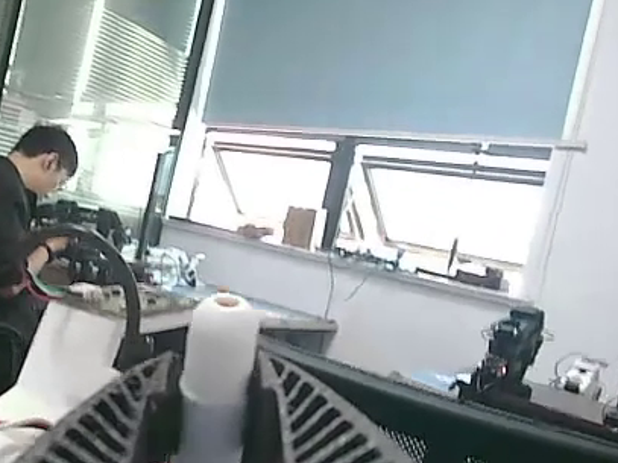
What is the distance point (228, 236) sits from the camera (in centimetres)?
261.7

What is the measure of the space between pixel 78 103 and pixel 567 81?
1698 mm

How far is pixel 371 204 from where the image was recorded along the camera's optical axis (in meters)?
2.249

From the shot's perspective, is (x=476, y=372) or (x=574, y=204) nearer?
(x=476, y=372)

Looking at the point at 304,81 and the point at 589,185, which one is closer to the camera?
the point at 589,185

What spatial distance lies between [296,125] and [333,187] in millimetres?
283

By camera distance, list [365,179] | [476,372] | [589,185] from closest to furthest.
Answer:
[476,372], [589,185], [365,179]

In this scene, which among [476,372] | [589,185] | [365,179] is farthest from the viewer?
[365,179]

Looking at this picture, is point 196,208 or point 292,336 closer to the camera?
point 292,336

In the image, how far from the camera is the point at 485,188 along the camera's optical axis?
205.5cm

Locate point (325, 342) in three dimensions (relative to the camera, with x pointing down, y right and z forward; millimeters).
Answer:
(366, 55, 2266)

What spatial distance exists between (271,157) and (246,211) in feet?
0.741

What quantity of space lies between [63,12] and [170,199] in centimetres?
80.8

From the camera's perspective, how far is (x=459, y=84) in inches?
83.25

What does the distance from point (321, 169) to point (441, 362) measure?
0.780 meters

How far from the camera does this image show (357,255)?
2.270m

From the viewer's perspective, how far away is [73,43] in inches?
100.68

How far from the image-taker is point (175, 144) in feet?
9.050

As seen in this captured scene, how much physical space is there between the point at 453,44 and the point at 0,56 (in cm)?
153.1

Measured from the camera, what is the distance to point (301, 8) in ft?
8.269

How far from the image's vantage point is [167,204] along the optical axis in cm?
280.2

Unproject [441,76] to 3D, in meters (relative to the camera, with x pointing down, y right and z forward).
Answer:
(-0.471, 0.399, 2.152)

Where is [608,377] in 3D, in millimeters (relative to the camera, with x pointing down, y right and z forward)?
(286, 582, 1390)
